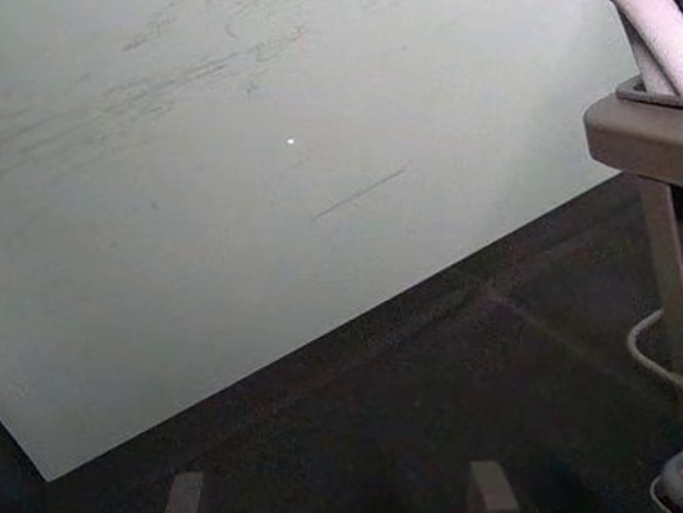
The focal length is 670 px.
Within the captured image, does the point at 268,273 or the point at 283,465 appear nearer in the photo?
the point at 283,465

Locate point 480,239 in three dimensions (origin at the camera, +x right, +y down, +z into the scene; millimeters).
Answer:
(172, -22, 836)

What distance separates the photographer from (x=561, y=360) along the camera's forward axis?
1.156ft

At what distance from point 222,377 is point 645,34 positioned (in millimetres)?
673

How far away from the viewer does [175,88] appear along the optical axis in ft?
2.108

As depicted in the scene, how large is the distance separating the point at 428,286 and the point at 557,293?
8.4 cm

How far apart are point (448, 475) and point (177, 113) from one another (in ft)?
1.528

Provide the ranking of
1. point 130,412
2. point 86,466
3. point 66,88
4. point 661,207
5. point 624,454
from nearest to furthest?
point 661,207 < point 624,454 < point 86,466 < point 66,88 < point 130,412

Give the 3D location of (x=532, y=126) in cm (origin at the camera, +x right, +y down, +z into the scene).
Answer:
(23.1, -15.7, 80.8)

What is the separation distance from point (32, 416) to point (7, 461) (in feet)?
0.171

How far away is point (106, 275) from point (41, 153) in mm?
139

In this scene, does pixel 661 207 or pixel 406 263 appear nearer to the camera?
pixel 661 207

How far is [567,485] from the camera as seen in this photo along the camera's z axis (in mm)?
290

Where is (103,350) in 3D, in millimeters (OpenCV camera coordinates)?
(-255, 101, 704)

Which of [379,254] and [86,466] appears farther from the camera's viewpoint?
[379,254]

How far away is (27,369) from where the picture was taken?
0.680 metres

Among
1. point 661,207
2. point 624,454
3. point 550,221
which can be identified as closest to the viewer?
point 661,207

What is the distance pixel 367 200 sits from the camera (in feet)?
2.493

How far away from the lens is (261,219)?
721 mm

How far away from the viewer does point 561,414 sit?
1.061ft

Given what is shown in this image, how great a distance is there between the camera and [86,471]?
1.344 feet

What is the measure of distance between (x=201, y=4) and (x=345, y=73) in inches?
6.54

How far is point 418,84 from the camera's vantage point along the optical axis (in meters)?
0.735
